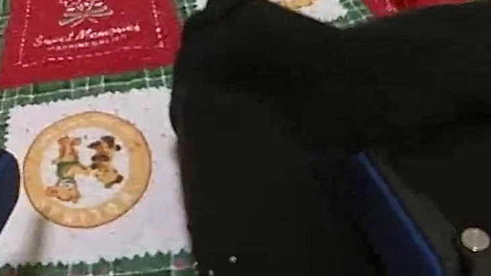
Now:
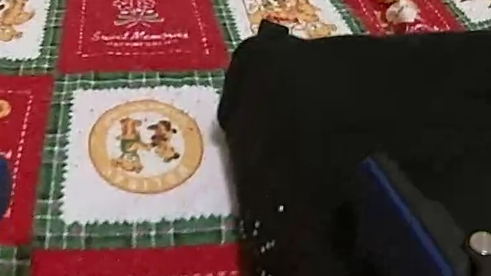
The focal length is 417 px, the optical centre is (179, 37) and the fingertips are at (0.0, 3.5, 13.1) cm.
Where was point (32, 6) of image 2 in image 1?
out of view
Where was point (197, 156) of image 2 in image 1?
[144, 178]
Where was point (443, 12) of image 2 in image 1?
out of view
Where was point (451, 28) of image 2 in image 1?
out of view
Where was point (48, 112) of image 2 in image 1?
out of view
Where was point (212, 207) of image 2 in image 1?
[160, 242]
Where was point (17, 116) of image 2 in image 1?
out of view
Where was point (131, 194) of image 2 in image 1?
[66, 230]
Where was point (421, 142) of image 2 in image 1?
[416, 130]
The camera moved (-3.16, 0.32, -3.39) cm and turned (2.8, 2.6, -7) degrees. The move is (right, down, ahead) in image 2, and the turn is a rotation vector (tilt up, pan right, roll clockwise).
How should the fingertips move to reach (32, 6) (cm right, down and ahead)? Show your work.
Match in image 1: out of view, so can't triangulate
Estimated depth ≈ 24.5 cm
Right of the camera ≈ -9.0 cm
Down from the camera ≈ -1.9 cm
Offset = (right, down, depth) − fingertips = (-9.0, -1.9, 24.5) − (0.0, 3.5, 13.1) = (-9.0, -5.4, 11.4) cm
Would closing now pinch that exact spot? no
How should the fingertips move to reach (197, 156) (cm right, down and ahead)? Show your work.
Match in image 1: (144, 178)
Lens distortion: small
Corrected for the turn = (144, 178) rotated by (-2.8, -2.6, 7) degrees = (105, 195)
Disparity in x = 105 − 197 = -92 px
Pixels from centre = 105 − 179 = -74 px
Depth = (focal length × move right − pixels from centre × move ahead) ÷ disparity = (417 × (-3.16) − (-74) × (-3.39)) ÷ (-92) = (-1317.72 − 250.86) ÷ (-92) = -1568.58 ÷ (-92) = 17.0 cm
Right of the camera = (x − centre x) × depth ÷ focal length = (197 − 179) × 17.0 ÷ 417 = 0.7 cm
Down from the camera = (y − centre y) × depth ÷ focal length = (156 − 37) × 17.0 ÷ 417 = 4.9 cm
Offset = (right, down, depth) − fingertips = (0.7, 4.9, 17.0) − (0.0, 3.5, 13.1) = (0.7, 1.4, 3.9) cm
Would closing now pinch that exact spot? no
